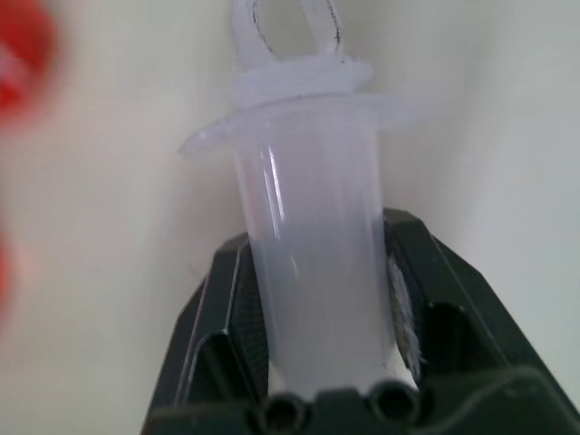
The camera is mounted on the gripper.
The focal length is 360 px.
The distance from the syringe seen at x=312, y=272 to the spot at pixel x=236, y=289 is 1.7cm.
The syringe seen at x=312, y=272 has a depth from the camera of 7.7cm.
The distance from the camera to the spot at pixel x=401, y=300 is 7.4cm.
From the viewpoint of this photo, the spot at pixel x=215, y=303 is 6.6cm away.
